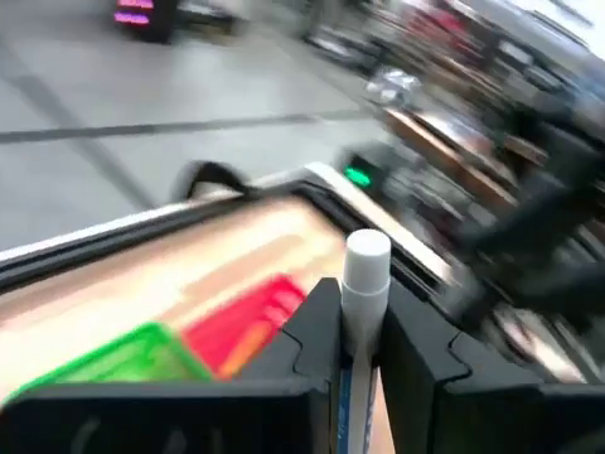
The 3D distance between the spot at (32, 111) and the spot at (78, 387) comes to 7.5 ft.
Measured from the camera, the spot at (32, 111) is 6.3 ft away.
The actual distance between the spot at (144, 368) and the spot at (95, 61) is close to 9.0 ft.
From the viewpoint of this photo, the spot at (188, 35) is 11.9 ft away.
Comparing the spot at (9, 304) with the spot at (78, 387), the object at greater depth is the spot at (9, 304).
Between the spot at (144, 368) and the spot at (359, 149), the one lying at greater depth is the spot at (359, 149).
